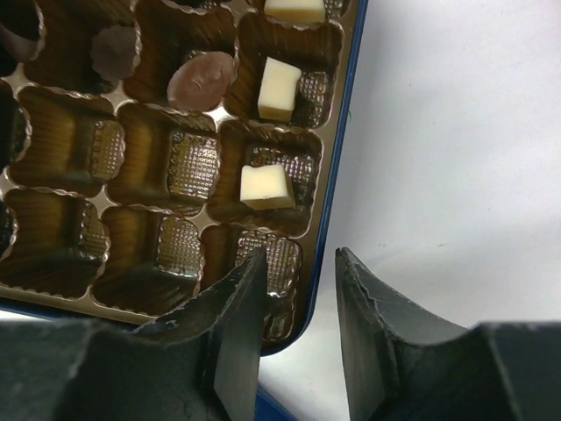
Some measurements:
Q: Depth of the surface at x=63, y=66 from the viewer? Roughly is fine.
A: 18 centimeters
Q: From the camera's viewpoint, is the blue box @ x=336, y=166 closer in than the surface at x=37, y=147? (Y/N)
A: Y
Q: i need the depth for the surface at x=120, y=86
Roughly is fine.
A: 16 centimeters
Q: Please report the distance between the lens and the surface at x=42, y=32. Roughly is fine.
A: 16 centimeters
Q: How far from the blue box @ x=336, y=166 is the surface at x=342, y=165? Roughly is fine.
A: 6 centimeters
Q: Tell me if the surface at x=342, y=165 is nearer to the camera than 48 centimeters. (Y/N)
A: Y
